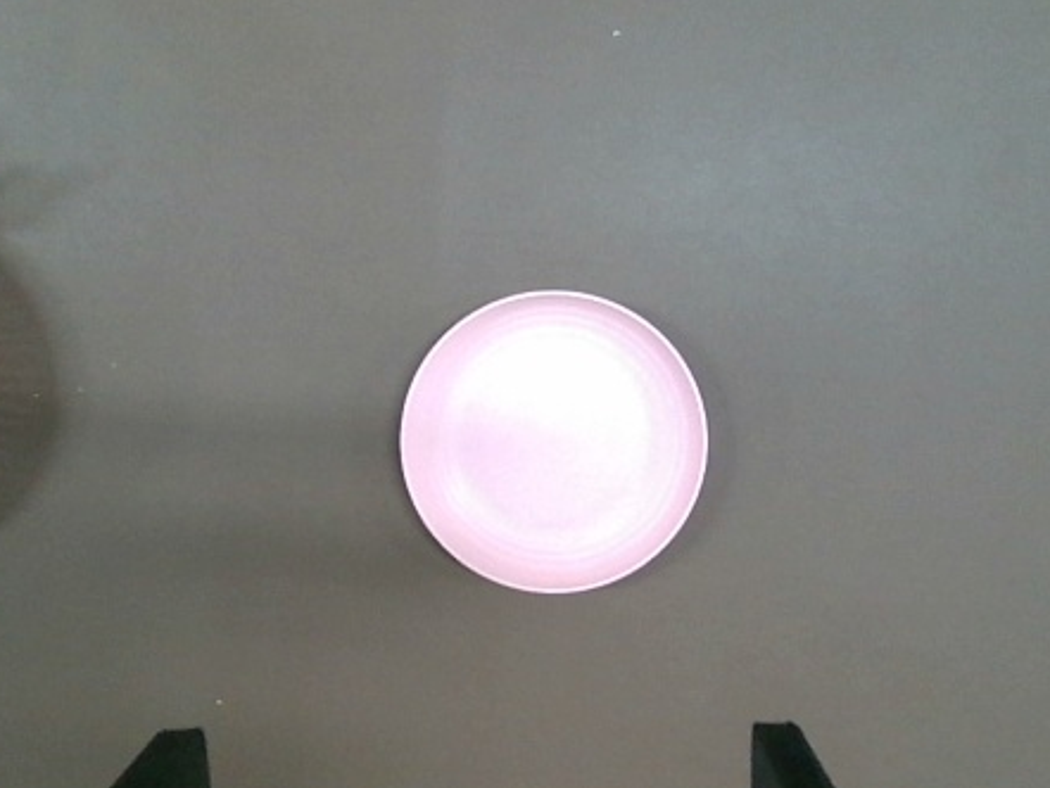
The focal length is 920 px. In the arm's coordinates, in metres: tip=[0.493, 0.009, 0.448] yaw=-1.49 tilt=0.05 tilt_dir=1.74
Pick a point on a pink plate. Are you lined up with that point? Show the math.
Pink plate: pixel (554, 416)
Spot straight below the gripper: (555, 419)
Offset right in the picture ≈ -0.001 m
Offset up in the picture ≈ 0.002 m
Picture right, in the arm's axes = (cos(yaw), sin(yaw)) = (cos(-1.49), sin(-1.49)) = (0.081, -0.997)
Picture up, in the arm's axes = (-sin(yaw), cos(yaw)) = (0.997, 0.081)
Move = offset right × picture right + offset up × picture up = -0.001 × (0.081, -0.997) + 0.002 × (0.997, 0.081) = (0.002, 0.001) m
Target = tip + move = (0.493, 0.009) + (0.002, 0.001) = (0.495, 0.010) m
Length of the move = √(0.002² + 0.001²) = 0.002 m
Lined up (within 0.02 m)? 0.002 < 0.02, so yes
